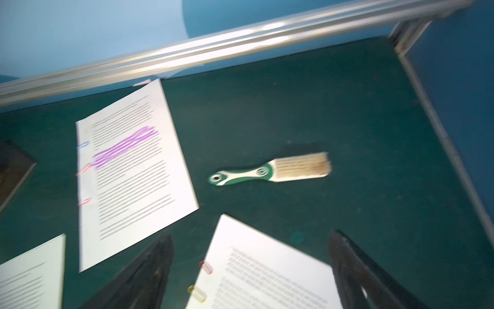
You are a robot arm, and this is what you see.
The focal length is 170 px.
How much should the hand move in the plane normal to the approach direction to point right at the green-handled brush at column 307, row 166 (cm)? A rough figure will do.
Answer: Move the gripper 9 cm to the right and 5 cm down.
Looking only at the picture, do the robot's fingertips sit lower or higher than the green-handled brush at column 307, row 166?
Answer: In the picture, the robot's fingertips appear lower than the green-handled brush at column 307, row 166.
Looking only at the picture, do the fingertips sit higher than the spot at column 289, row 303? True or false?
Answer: True.
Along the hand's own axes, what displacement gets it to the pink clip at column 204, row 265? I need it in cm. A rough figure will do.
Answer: The fingertips will meet the pink clip at column 204, row 265 after a gripper-frame move of 7 cm to the left, 18 cm down and 9 cm forward.
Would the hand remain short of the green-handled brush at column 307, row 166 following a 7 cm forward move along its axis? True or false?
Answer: True.
